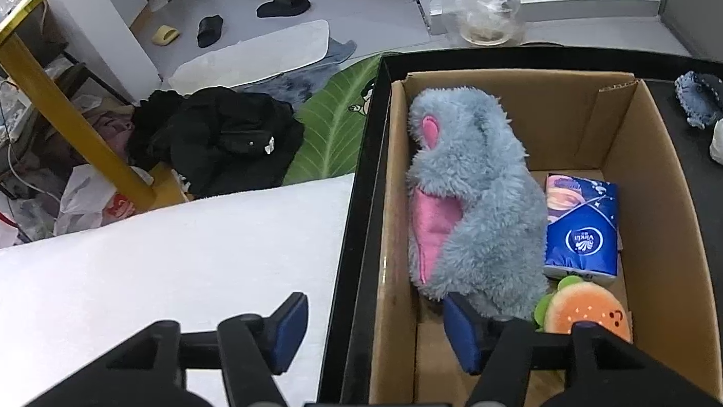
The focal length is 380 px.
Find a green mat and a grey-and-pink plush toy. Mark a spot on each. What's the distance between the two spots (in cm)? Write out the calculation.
Green mat: pixel (330, 123), depth ≈ 100.6 cm
Grey-and-pink plush toy: pixel (478, 201), depth ≈ 17.4 cm
Offset in the image plane ≈ 28.3 cm
Depth offset = 100.6 - 17.4 = 83.2 cm
Distance = √(offset in the image plane² + depth offset²) = √(28.3² + 83.2²) = 87.9 cm
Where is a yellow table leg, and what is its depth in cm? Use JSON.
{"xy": [69, 112], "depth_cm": 66.2}
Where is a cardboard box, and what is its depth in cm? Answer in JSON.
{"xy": [686, 226], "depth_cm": 13.9}
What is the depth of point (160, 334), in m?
0.083
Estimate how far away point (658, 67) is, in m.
0.274
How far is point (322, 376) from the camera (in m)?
0.202
